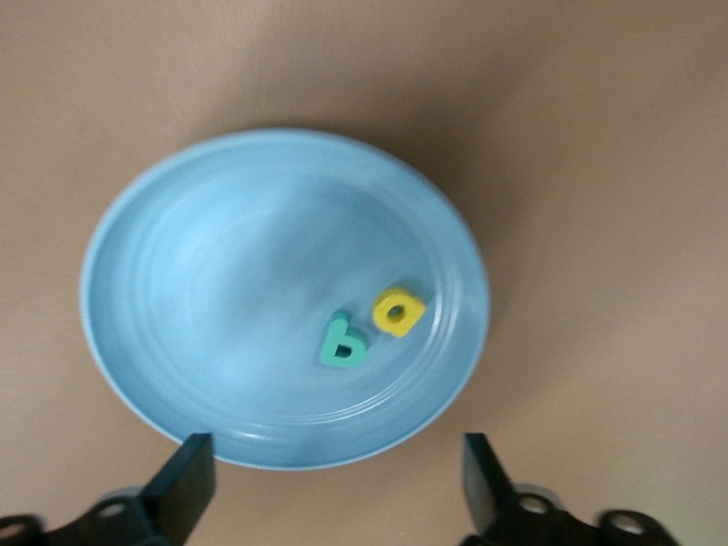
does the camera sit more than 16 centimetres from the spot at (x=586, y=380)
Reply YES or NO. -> YES
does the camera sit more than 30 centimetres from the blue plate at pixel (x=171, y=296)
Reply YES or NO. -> NO
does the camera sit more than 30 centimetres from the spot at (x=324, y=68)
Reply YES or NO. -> NO
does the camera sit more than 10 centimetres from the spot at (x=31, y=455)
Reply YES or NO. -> YES
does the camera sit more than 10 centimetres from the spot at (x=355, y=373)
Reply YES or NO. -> YES
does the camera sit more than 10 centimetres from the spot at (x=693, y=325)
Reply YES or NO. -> YES
